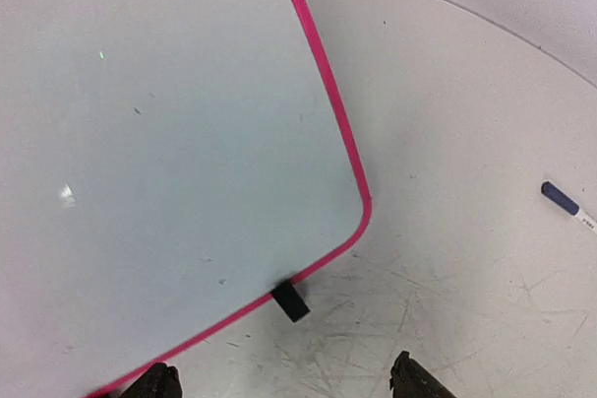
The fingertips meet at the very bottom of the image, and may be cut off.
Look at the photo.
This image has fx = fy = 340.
By how much should the gripper move forward to bring its tips level with the dark blue cylindrical marker cap, in cm? Number only. -> 15.5
How far should the hand move laterally to line up with the dark blue cylindrical marker cap, in cm? -> right: 23.5
